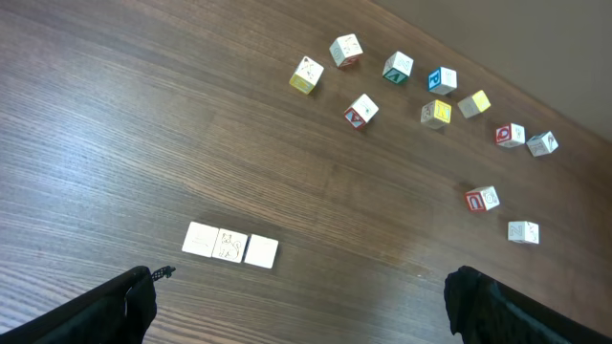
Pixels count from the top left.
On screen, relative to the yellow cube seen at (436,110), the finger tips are lower.
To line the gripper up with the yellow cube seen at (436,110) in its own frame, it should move 189 millimetres to the right and 45 millimetres down.
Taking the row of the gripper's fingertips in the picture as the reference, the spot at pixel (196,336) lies below it.
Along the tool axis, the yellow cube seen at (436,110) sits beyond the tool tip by 377 millimetres.
